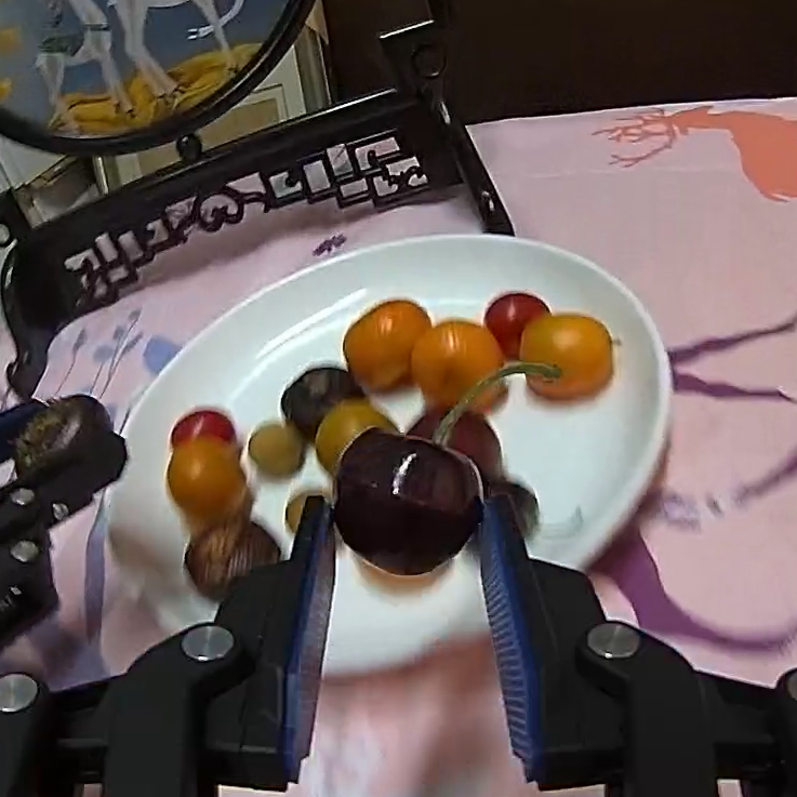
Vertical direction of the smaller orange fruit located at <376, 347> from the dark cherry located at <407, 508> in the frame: up
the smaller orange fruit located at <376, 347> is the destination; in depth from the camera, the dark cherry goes farther
